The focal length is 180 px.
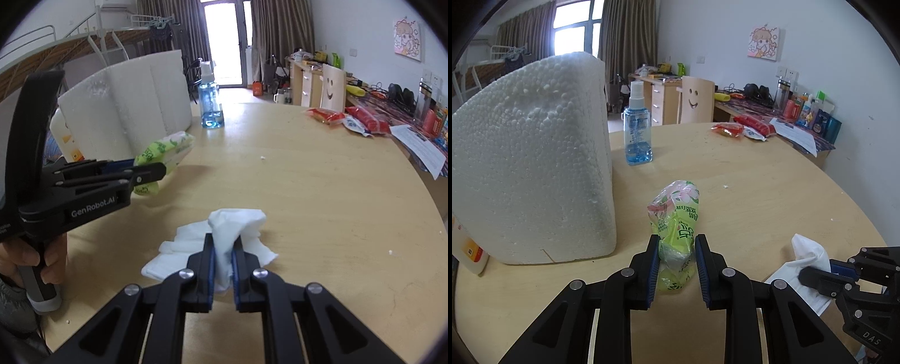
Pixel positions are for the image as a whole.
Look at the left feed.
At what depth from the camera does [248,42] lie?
265.2 centimetres

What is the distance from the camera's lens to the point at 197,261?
0.086m

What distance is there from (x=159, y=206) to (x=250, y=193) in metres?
0.106

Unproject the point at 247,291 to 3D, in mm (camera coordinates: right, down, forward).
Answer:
(10, 46, 66)

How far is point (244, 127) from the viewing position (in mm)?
326

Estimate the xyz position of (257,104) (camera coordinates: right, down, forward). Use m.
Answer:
(0.086, -0.197, 0.420)

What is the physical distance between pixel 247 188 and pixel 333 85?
81.7 centimetres

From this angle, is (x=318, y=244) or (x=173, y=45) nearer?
(x=318, y=244)

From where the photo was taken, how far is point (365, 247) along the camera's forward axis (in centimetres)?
13.1

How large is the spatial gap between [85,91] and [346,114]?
1.660ft

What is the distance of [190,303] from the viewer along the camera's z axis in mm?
60

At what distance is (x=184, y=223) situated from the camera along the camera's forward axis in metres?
0.179

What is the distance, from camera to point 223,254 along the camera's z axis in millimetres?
102

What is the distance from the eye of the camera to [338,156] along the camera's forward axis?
0.792ft

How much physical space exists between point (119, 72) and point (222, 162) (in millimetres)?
183

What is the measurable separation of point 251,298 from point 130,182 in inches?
4.72

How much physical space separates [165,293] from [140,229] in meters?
0.135

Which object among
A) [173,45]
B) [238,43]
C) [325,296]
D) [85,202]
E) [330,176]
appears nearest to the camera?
[325,296]

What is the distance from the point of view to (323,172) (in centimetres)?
21.8

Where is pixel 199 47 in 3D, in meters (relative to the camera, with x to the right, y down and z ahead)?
(-0.469, -2.632, 2.734)

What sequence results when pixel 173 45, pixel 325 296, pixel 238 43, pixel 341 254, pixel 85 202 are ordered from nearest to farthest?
pixel 325 296, pixel 85 202, pixel 341 254, pixel 173 45, pixel 238 43

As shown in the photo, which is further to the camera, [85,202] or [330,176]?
[330,176]
